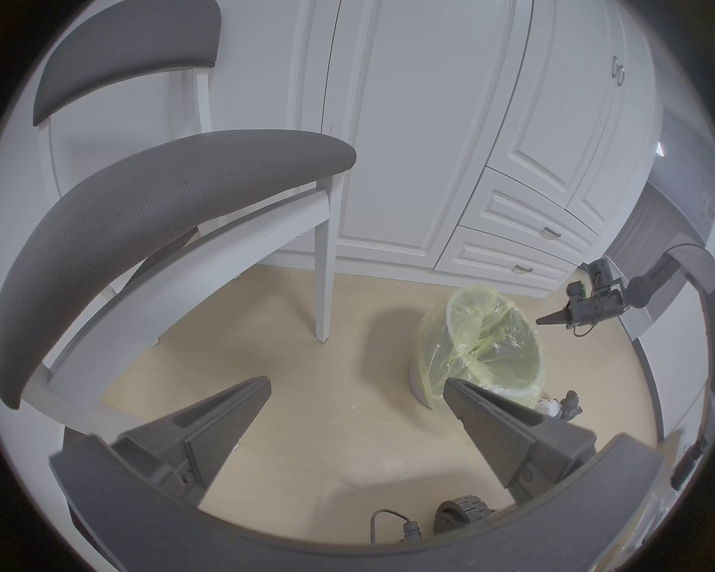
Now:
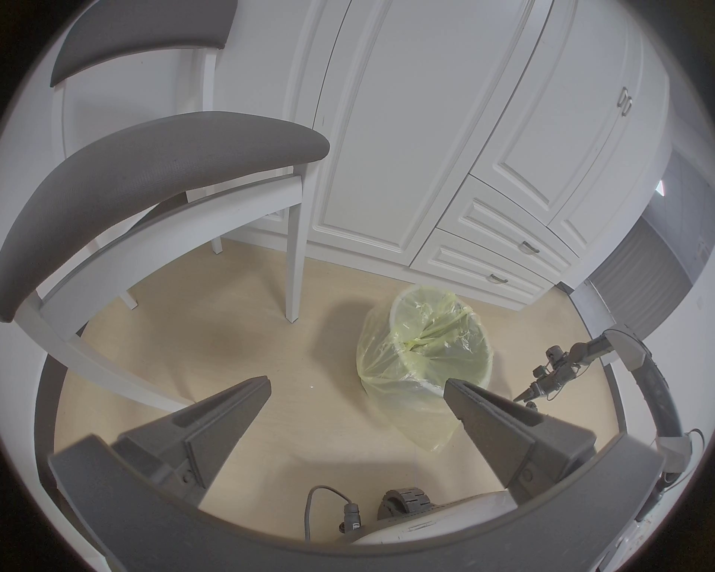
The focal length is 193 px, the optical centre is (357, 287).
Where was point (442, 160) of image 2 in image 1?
[458, 155]
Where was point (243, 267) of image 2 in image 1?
[265, 290]
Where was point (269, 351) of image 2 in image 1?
[304, 375]
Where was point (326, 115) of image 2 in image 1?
[333, 122]
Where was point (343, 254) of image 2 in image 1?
[366, 264]
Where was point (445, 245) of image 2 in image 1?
[468, 242]
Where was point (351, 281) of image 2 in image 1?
[377, 291]
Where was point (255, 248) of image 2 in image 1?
[274, 269]
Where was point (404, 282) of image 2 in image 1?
[432, 285]
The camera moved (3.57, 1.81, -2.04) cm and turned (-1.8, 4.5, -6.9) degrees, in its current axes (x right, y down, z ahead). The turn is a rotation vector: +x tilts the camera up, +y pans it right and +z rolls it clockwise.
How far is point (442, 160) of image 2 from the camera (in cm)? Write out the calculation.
Match in image 1: (458, 155)
Lens distortion: too large to triangulate
Estimated depth: about 39.9 cm
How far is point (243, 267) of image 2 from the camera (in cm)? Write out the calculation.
Match in image 1: (265, 290)
Lens distortion: too large to triangulate
Estimated depth: about 56.4 cm
